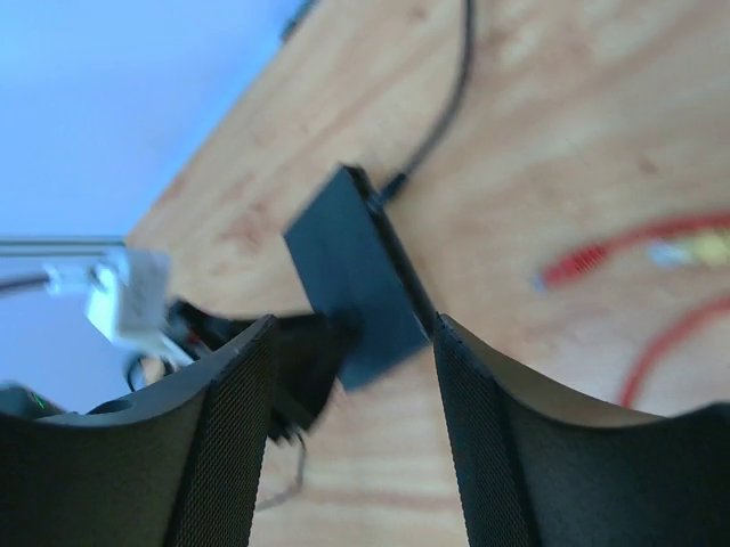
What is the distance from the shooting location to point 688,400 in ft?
0.704

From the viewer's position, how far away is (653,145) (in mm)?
220

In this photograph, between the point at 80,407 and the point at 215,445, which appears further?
the point at 80,407

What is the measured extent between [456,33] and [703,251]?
202 mm

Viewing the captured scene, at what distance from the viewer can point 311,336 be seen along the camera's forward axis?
296 millimetres

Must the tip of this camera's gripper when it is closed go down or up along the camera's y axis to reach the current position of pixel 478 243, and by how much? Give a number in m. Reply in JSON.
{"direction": "up", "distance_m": 0.039}

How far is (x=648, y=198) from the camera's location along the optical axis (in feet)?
0.730

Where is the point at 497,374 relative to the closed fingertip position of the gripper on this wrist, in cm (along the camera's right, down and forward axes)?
(3.1, 0.2, -5.5)

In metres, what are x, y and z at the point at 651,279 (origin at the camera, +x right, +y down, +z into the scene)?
(0.149, 0.004, 0.223)

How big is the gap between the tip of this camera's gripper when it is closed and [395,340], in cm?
17.3

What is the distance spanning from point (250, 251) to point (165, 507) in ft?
1.472

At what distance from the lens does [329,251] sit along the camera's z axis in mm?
364

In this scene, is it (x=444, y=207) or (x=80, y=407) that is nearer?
(x=444, y=207)

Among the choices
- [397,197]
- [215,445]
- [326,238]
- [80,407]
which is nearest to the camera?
[215,445]

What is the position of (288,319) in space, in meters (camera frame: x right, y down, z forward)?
(-0.056, 0.037, 0.343)

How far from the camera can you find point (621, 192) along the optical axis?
231 millimetres

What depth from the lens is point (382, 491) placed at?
0.368m

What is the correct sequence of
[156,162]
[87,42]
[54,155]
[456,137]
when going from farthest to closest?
[156,162] > [54,155] > [87,42] > [456,137]

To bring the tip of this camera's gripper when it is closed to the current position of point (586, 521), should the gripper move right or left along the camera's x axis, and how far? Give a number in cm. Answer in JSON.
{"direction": "right", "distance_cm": 3.1}

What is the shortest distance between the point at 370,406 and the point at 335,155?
0.219 metres

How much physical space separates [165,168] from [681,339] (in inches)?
25.27

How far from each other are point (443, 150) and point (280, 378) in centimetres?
19.0

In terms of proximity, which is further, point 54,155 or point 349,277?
point 54,155

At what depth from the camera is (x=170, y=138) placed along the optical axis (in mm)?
573

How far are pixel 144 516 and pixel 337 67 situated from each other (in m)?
0.386

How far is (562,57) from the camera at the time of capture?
0.249 m

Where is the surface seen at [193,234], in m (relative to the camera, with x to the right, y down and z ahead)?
(-0.229, -0.051, 0.605)
